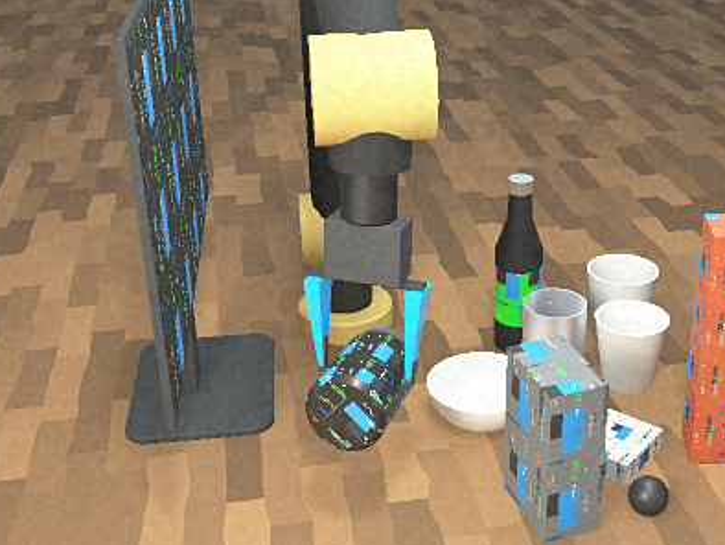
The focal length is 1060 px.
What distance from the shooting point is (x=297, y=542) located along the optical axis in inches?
42.00

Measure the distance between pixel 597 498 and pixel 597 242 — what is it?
683 millimetres

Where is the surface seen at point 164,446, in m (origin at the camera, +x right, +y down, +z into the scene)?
(-0.222, 0.196, 1.220)

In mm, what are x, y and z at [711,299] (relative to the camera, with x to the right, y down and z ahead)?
(351, 27, 1055)

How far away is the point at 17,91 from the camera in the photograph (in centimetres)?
248.9

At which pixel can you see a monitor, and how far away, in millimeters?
[175, 227], 1089 millimeters

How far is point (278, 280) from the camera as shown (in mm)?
1576

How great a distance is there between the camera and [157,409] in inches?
49.97

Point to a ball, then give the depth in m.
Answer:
(648, 496), 1.051 m

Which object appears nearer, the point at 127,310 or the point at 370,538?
the point at 370,538

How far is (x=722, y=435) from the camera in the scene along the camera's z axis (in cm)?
112.6

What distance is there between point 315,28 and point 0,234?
0.82 meters

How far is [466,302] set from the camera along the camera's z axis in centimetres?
149.2

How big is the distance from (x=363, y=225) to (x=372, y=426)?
0.18 m

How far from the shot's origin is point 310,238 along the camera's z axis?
1341mm

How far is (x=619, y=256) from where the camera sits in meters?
1.38

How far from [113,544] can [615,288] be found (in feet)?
2.15
